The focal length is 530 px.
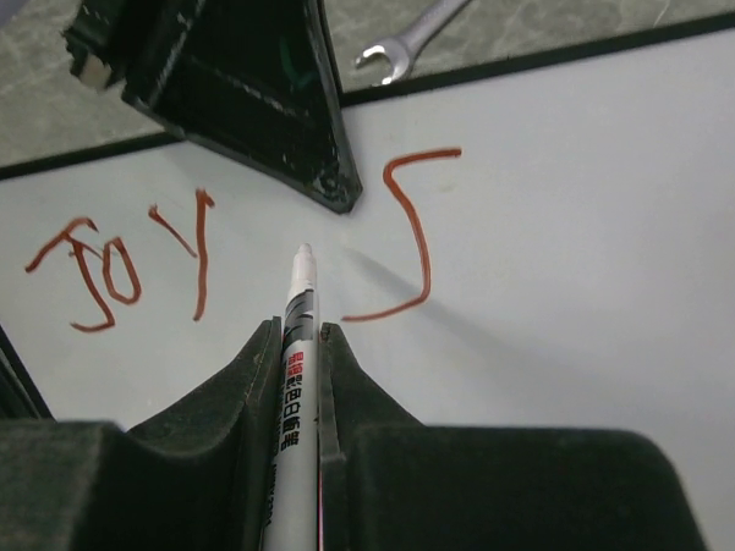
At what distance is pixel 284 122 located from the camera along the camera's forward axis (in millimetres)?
174

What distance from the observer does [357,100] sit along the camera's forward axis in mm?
186

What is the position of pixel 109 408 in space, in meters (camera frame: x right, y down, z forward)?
(-0.127, 0.065, 0.250)

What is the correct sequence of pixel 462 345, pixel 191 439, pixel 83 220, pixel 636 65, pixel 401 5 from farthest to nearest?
pixel 401 5 > pixel 462 345 > pixel 83 220 > pixel 636 65 > pixel 191 439

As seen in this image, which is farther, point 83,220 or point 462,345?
point 462,345

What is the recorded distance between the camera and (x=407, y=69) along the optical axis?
425 millimetres

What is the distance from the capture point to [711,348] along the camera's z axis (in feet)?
0.789

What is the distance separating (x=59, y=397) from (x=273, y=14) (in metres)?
0.206

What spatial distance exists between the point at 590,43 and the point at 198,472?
185 millimetres

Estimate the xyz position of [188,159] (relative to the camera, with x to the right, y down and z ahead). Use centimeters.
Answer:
(-6.7, -4.3, 19.3)

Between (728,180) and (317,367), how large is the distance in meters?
0.174

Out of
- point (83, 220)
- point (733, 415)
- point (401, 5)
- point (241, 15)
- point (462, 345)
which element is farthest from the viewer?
point (401, 5)

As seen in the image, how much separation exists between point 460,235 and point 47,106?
438 mm

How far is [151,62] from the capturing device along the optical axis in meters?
0.151

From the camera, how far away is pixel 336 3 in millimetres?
449

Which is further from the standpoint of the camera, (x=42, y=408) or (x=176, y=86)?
(x=42, y=408)

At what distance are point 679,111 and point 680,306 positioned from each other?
8.2cm

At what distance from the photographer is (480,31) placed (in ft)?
1.404

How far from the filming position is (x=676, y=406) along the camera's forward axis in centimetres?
25.7

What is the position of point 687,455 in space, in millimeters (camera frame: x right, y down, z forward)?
(153, 86, 268)

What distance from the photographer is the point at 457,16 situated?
43.3 centimetres

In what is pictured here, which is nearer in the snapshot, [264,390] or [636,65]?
[264,390]

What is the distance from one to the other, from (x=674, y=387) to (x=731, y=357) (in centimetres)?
2.6
